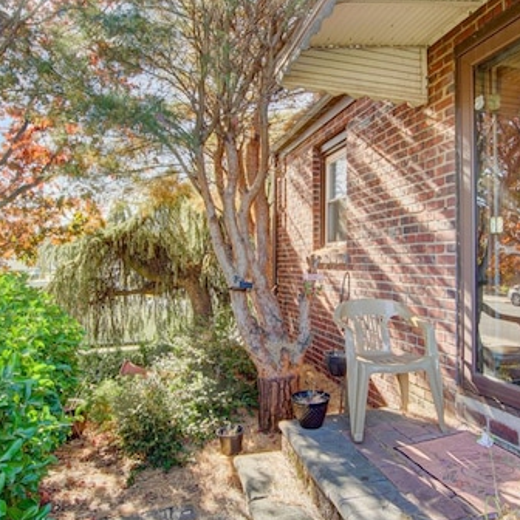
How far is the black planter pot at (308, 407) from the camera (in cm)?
342.4
